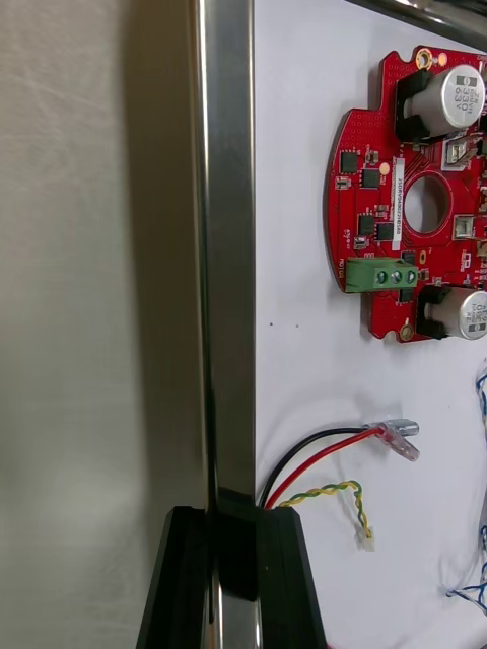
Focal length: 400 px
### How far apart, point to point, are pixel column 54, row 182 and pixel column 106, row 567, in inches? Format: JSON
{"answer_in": 4.3}

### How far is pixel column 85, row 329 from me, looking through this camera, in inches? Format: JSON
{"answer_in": 4.1}

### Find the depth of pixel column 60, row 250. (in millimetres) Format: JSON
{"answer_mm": 98}

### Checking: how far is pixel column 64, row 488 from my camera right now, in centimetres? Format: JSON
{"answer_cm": 10.8}

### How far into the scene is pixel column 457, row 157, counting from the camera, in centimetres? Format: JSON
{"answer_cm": 14.8}

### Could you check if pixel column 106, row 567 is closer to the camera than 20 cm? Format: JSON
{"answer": true}

